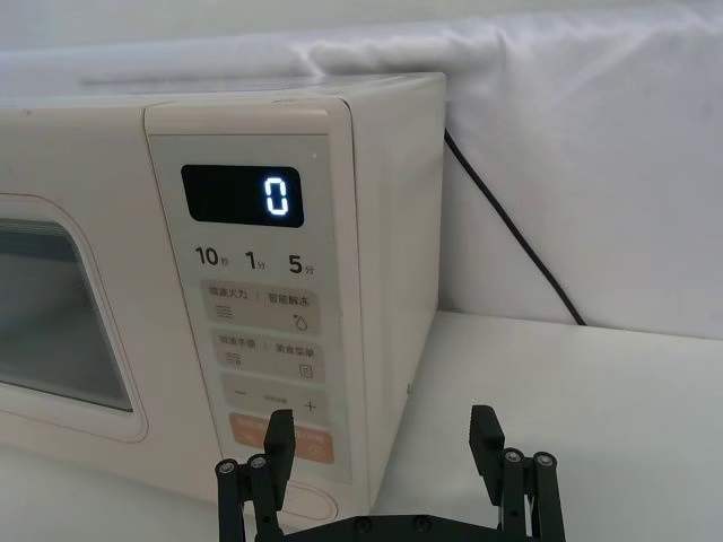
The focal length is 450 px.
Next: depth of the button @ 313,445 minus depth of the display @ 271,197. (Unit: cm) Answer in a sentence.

Seen from the camera, the button @ 313,445 lies further off than the display @ 271,197 by about 5.3 cm.

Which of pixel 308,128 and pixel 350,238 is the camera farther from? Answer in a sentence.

Between pixel 308,128 and pixel 350,238, the greater distance from the camera belongs to pixel 350,238.

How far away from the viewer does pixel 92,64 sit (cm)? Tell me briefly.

Pixel 92,64 is at a depth of 50.7 cm.

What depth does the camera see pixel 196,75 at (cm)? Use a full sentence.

The distance between the camera and pixel 196,75 comes out to 47.0 cm.

